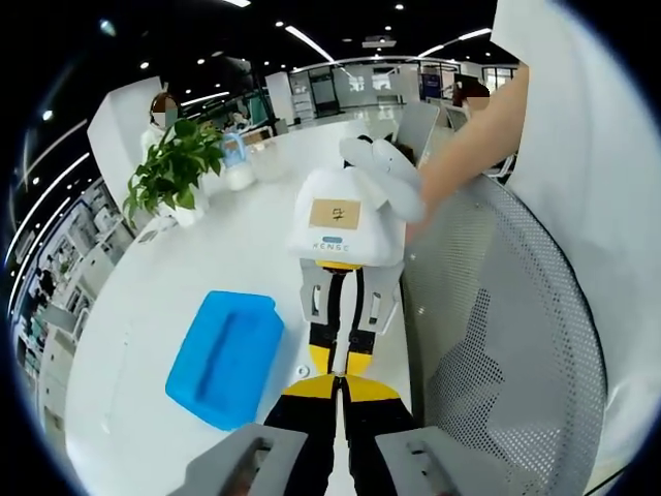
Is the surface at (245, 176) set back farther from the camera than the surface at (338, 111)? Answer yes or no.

No.

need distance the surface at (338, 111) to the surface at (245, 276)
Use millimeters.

Roughly 5881 millimetres.

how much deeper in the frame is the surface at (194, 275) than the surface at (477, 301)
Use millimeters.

Roughly 212 millimetres.

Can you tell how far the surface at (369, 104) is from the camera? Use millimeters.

Roughly 4459 millimetres.

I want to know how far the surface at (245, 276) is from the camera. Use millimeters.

Roughly 367 millimetres.

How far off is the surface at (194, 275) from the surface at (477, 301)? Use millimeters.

Roughly 511 millimetres.

